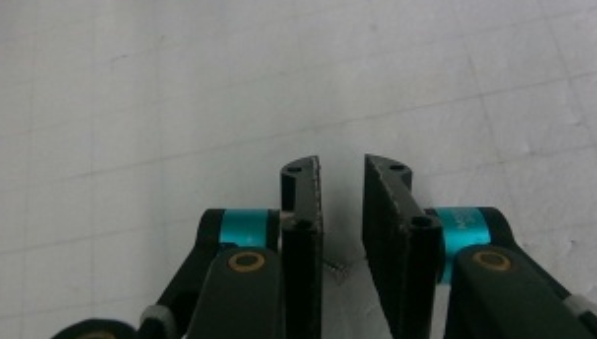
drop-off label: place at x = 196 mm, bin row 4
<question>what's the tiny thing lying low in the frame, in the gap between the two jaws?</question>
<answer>a small metal screw</answer>
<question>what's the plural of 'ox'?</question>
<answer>oxen</answer>
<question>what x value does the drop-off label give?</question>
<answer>The label gives x = 196 mm.</answer>
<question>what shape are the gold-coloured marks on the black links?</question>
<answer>round rings</answer>
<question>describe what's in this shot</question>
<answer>A black gripper with teal bands has its two jaws open over a white gridded surface, with a small metal screw between them.</answer>
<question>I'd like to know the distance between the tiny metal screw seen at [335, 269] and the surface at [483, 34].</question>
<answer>~8.1 cm</answer>
